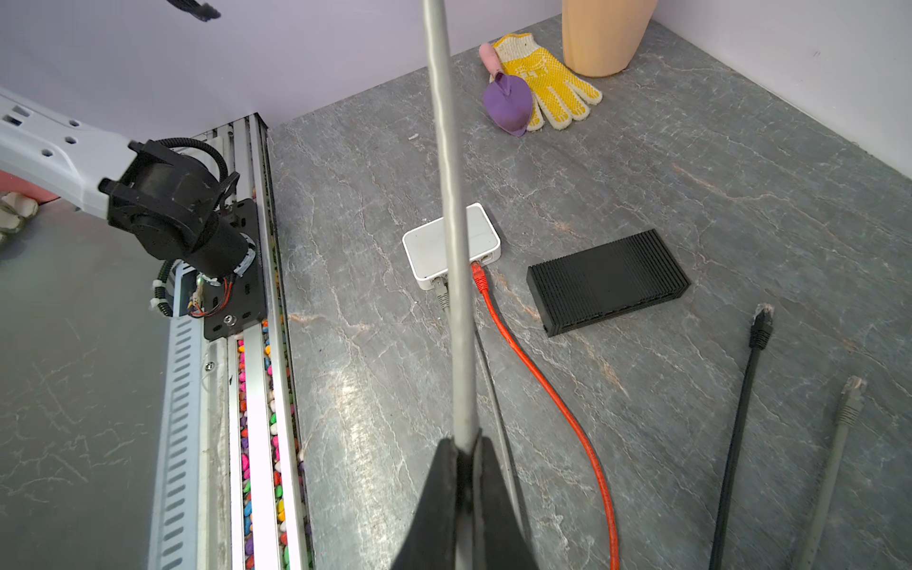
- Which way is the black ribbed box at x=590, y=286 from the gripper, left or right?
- right
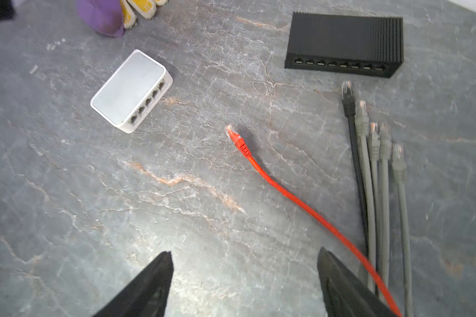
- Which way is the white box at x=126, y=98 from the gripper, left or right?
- left
